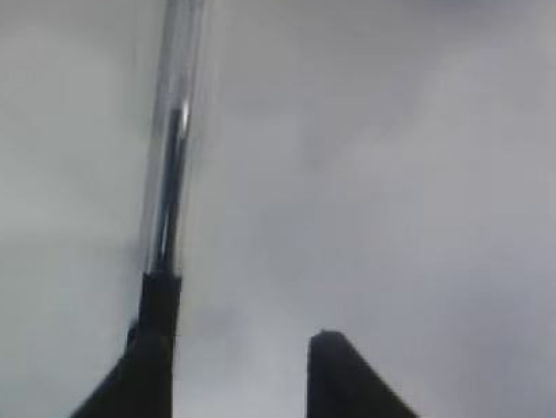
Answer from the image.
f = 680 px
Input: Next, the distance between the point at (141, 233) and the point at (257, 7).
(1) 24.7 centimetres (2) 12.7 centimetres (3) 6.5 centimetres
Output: 3
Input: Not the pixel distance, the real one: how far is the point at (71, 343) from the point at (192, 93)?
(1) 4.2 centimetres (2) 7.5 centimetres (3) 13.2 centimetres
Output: 2
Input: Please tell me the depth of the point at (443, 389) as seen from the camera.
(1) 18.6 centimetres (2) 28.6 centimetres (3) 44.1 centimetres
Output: 1
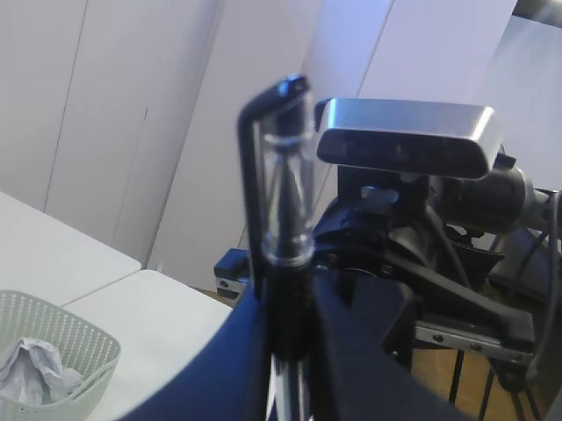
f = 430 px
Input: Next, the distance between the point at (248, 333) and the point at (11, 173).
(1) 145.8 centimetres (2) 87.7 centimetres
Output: 1
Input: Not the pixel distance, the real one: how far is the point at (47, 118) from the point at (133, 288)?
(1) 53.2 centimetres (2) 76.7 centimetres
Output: 2
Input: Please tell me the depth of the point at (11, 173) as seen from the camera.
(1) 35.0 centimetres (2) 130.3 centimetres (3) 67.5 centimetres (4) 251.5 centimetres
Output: 2
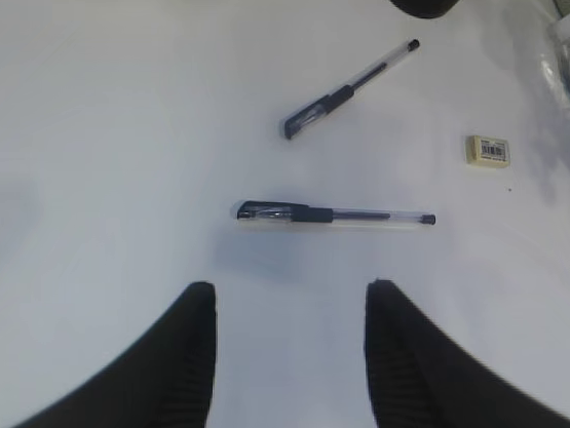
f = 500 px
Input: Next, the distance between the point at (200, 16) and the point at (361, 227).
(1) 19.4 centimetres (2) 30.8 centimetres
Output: 1
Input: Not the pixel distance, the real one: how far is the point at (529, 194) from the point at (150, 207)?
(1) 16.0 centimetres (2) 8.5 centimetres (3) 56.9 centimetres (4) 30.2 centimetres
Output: 4
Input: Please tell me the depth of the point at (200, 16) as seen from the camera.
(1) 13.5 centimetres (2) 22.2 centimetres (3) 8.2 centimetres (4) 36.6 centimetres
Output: 4
